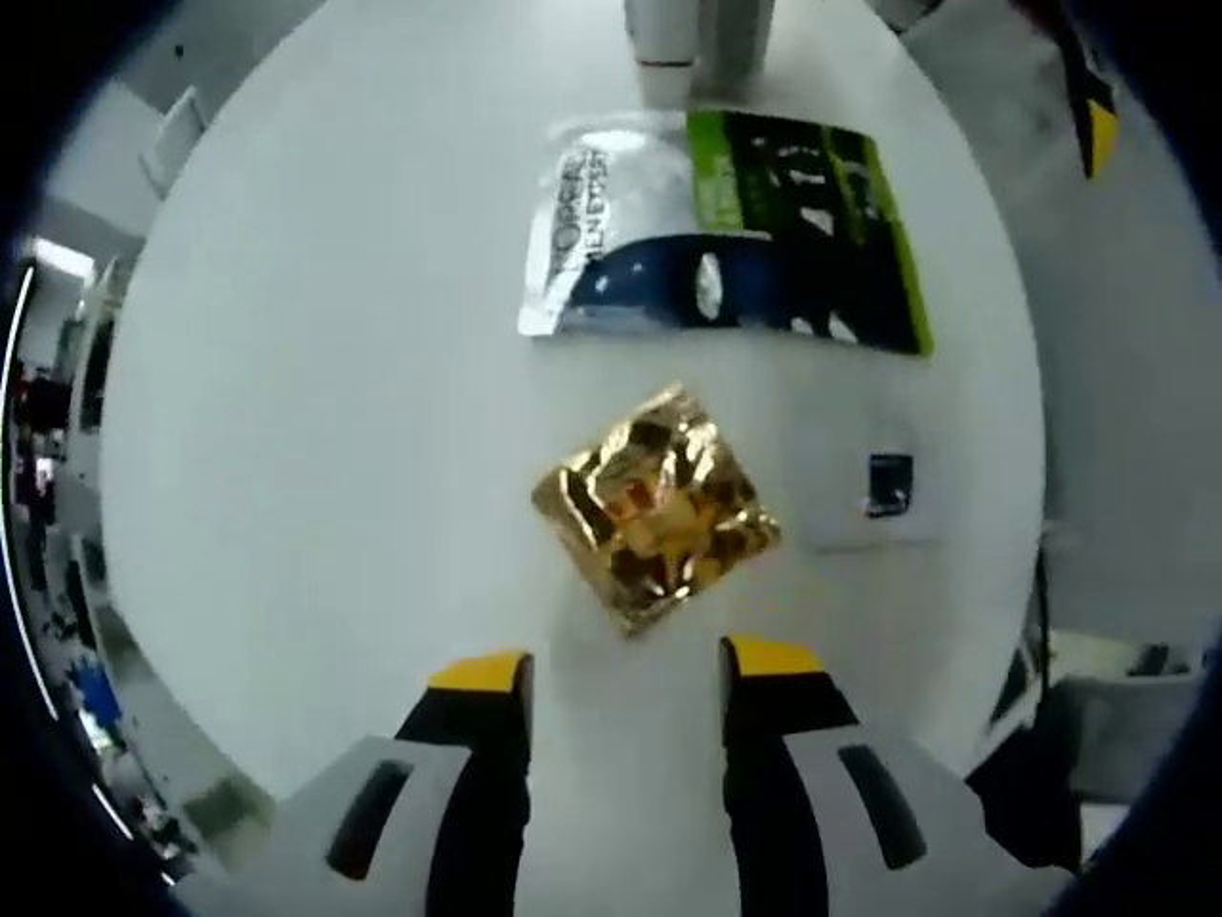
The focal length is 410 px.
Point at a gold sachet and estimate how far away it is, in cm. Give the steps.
Pixel: (655, 511)
Endpoints: (576, 565), (734, 457)
Apparent size = √((734 - 576)² + (565 - 457)²) = 191 px
Physical size ≈ 6.3 cm
Distance = focal length · physical size / apparent size = 410 · 6.3 / 191 = 13.5 cm
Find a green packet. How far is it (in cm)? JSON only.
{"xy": [676, 218], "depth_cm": 13.2}
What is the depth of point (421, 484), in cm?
14.0
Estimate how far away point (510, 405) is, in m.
0.14
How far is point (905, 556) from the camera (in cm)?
12.1
